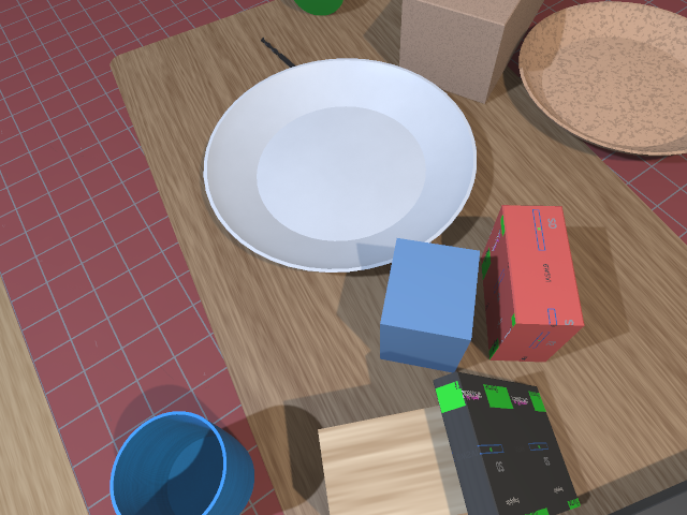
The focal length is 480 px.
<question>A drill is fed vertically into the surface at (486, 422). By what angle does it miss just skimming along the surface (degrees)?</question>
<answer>38</answer>
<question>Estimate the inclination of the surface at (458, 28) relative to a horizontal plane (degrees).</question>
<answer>90</answer>
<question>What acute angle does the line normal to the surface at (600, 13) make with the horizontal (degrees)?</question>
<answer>46</answer>
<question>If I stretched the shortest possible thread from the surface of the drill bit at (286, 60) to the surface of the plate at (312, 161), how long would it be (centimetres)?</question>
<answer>2.8</answer>
